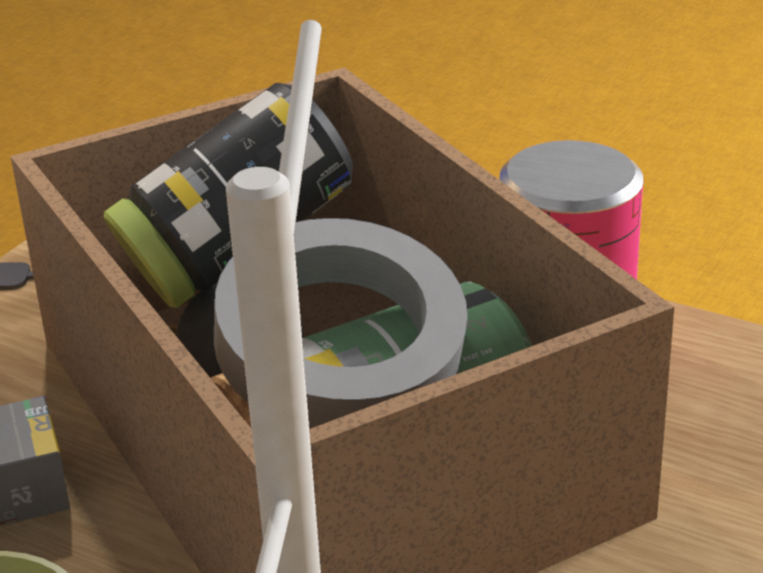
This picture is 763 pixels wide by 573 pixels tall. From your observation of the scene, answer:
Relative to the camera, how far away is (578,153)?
2.573 feet

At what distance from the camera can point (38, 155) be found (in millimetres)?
784

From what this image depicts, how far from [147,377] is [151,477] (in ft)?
0.240

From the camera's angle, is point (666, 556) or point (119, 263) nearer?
point (666, 556)

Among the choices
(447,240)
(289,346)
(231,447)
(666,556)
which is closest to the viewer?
(289,346)

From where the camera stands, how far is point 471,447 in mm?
617

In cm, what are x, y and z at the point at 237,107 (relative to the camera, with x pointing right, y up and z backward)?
(-8.0, 10.0, -83.0)

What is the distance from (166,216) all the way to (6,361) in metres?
0.169

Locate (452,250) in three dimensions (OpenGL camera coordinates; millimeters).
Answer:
(38, 19, -792)

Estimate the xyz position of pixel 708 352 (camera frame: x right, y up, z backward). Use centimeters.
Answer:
(17.9, -3.6, -81.7)

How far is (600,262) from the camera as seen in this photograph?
67.3 centimetres

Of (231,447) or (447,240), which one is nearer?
(231,447)

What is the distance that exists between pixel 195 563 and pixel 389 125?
26.5 cm

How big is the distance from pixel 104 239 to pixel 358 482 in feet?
0.962

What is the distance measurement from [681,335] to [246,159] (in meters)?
0.269

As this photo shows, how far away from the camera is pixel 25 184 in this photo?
0.772 meters

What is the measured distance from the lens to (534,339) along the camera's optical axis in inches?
29.17

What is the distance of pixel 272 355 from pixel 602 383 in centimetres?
28.6

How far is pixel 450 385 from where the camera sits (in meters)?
0.599

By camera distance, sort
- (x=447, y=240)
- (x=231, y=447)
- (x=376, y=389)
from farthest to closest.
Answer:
(x=447, y=240)
(x=376, y=389)
(x=231, y=447)

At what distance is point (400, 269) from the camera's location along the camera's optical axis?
685 mm

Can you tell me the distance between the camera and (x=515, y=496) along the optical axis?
645 millimetres

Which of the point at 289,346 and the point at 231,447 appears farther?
the point at 231,447
